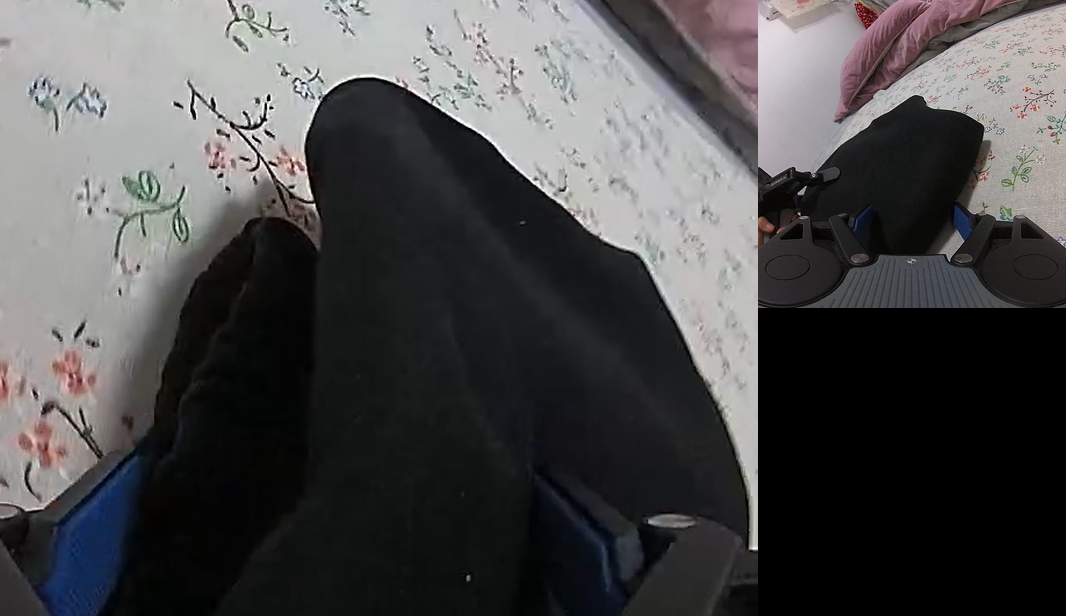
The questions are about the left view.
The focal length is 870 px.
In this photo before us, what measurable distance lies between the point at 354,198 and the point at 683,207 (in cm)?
41.4

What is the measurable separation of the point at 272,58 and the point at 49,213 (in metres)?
0.114

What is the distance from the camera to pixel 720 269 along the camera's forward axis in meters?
0.522

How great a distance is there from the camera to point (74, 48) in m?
0.190

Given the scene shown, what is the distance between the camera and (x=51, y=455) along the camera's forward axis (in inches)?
5.33

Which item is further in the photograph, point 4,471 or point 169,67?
point 169,67

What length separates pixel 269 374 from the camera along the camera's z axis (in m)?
0.156

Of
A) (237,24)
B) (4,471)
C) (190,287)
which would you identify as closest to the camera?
(4,471)

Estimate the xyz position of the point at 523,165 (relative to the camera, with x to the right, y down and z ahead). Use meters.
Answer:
(0.061, -0.060, 0.357)

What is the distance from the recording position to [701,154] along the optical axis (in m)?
0.685

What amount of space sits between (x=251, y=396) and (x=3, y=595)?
7.8 cm

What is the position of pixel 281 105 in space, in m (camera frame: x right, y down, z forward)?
(-0.028, -0.058, 0.242)

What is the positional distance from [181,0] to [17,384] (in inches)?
5.54

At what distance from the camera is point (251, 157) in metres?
0.219

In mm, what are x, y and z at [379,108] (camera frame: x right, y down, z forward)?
(0, -44, 189)

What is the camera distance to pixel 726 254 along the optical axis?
22.06 inches

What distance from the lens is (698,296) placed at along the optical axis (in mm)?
456

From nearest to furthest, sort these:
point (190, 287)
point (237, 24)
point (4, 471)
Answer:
1. point (4, 471)
2. point (190, 287)
3. point (237, 24)

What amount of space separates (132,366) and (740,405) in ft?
1.147

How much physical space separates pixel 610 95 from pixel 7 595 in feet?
1.737

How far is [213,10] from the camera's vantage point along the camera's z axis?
245 mm
